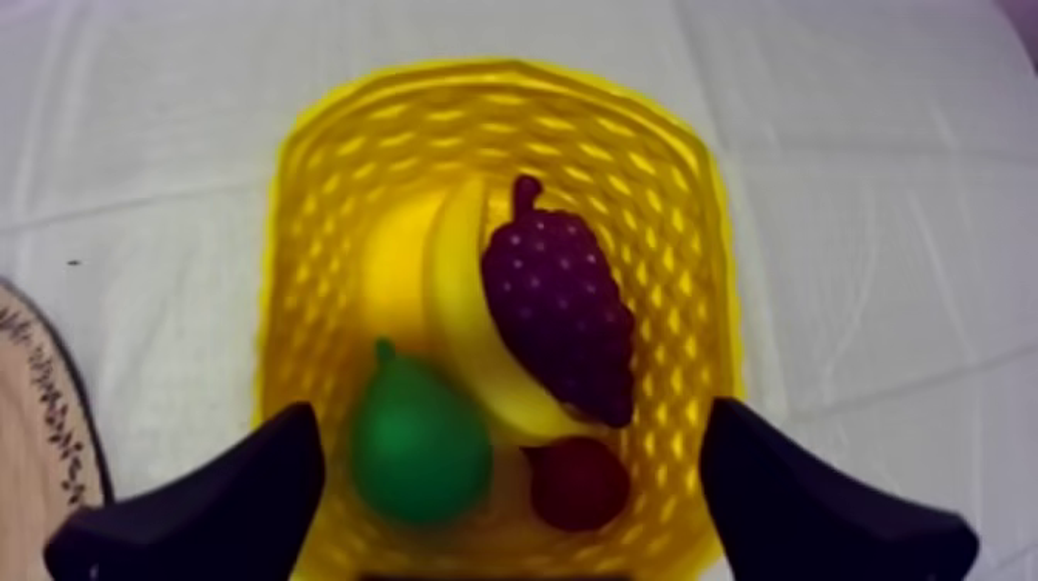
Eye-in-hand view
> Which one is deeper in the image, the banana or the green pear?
the banana
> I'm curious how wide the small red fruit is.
About 46 mm.
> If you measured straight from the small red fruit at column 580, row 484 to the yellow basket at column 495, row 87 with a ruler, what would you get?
It's about 177 mm.
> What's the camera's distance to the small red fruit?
Roughly 258 mm from the viewpoint.
